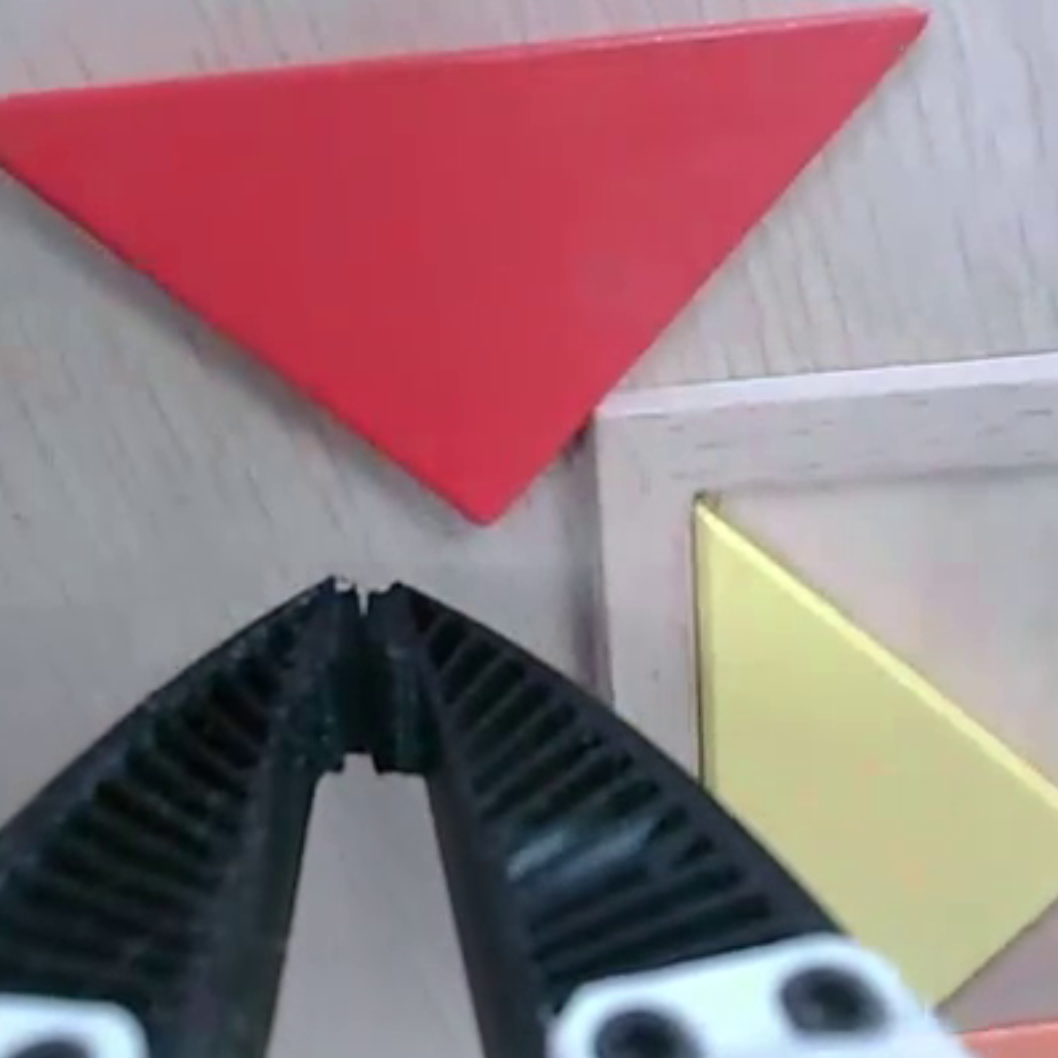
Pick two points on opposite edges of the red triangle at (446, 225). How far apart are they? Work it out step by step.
Real span ≈ 4.8 cm
Edge pixels: (430, 54), (476, 521)
Span in the image = √((476 − 430)² + (521 − 54)²) = 469 px
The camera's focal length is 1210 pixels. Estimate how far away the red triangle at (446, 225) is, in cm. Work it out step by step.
Distance = focal length × real span / span in the image = 1210 × 4.8 / 469 = 12.4 cm
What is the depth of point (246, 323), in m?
0.12
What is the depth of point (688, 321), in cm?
13.1
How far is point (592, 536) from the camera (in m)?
0.14
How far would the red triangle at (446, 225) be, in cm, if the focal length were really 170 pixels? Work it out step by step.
Distance = focal length × real span / span in the image = 170 × 4.8 / 469 = 1.7 cm
